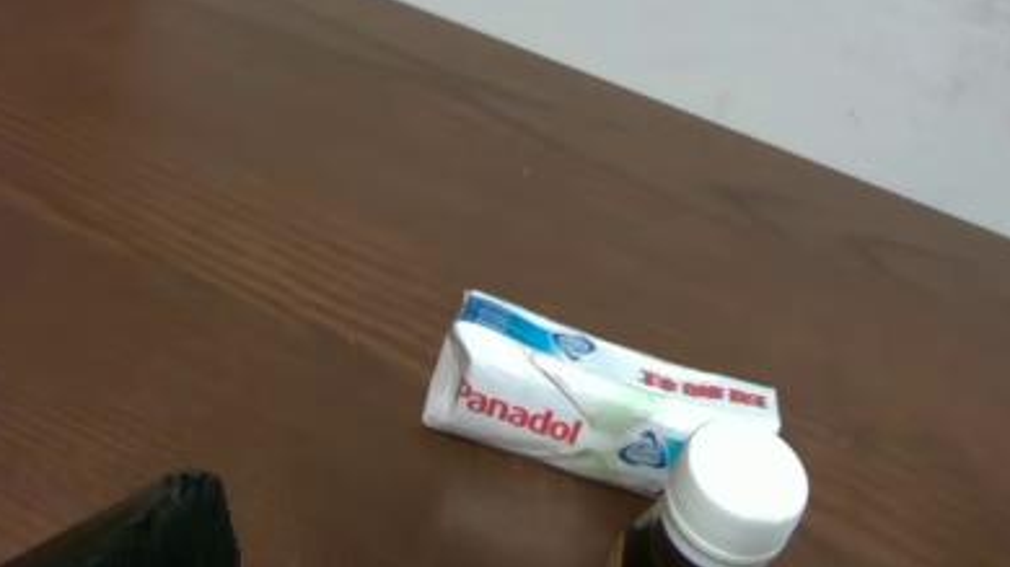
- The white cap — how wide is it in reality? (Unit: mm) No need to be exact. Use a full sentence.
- Width-wise, the white cap comes in at 28 mm.
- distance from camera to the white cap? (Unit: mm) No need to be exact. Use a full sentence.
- In camera coordinates, the white cap has a depth of 183 mm.
